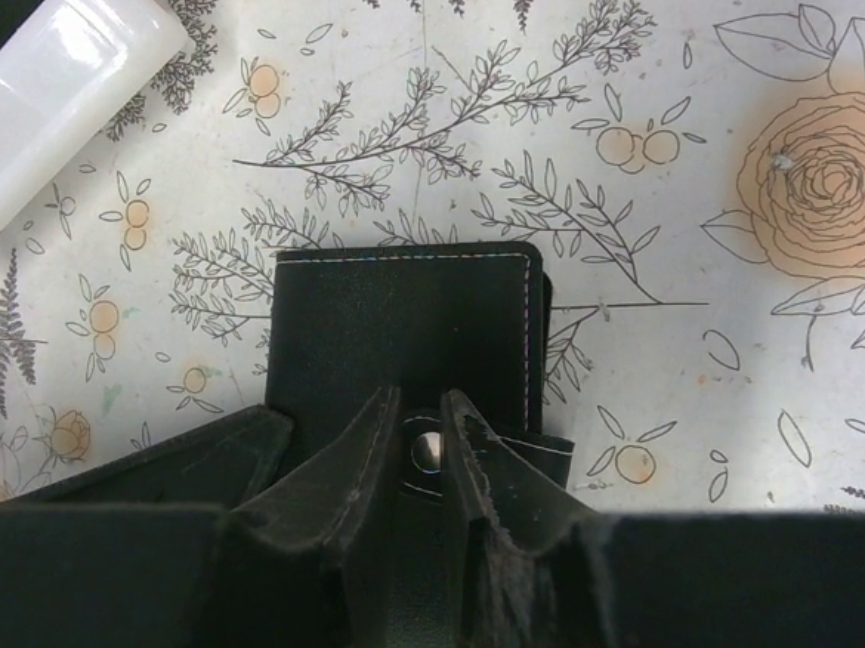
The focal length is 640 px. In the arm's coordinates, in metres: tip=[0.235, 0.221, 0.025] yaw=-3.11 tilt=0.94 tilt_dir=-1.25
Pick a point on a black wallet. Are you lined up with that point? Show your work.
Black wallet: pixel (419, 318)
Where the gripper would land, going straight down: (426, 403)
Gap right in the image ≈ -0.004 m
Gap up in the image ≈ 0.020 m
Image right, in the arm's axes = (cos(yaw), sin(yaw)) = (cos(-3.11), sin(-3.11)) = (-1.000, -0.032)
Image up, in the arm's axes = (-sin(yaw), cos(yaw)) = (0.032, -1.000)
Move = gap right * image right + gap up * image up = -0.004 * (-1.000, -0.032) + 0.020 * (0.032, -1.000) = (0.005, -0.020) m
Goal = tip + move = (0.235, 0.221) + (0.005, -0.020) = (0.240, 0.201) m
Length of the move = sqrt(0.005^2 + (-0.020)^2) = 0.021 m
Lined up (within 0.02 m)? 0.021 >= 0.02, so no
